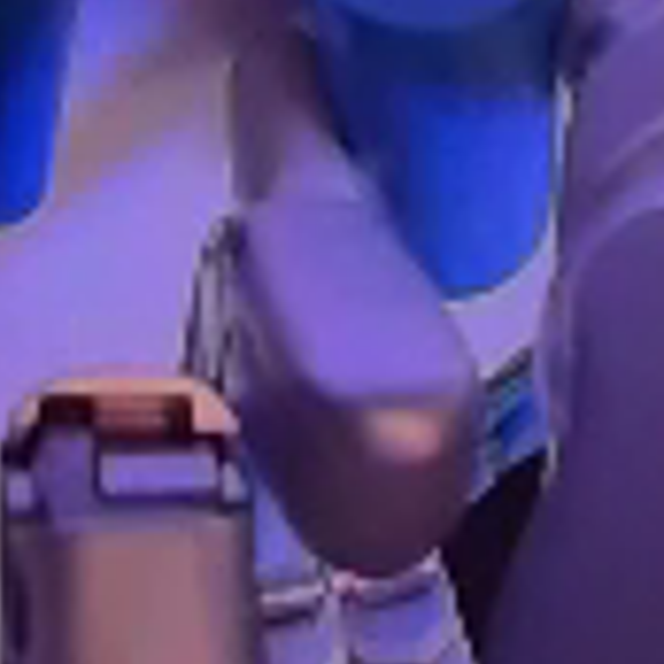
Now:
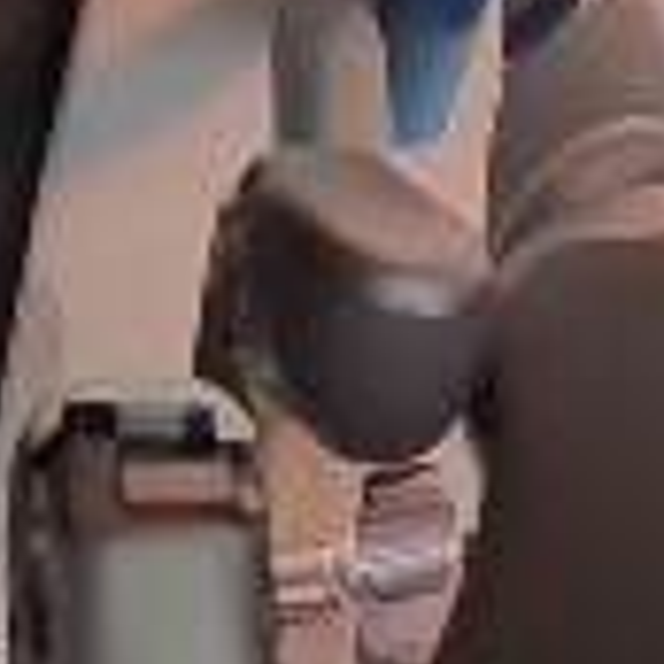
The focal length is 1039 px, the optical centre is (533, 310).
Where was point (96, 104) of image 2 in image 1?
out of view
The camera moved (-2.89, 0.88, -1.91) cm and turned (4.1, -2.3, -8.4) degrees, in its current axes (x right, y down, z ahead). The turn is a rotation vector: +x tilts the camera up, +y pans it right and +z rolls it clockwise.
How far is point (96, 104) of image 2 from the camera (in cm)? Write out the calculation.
Same point in image 1: out of view, so can't triangulate
Estimated depth ≈ 13.1 cm
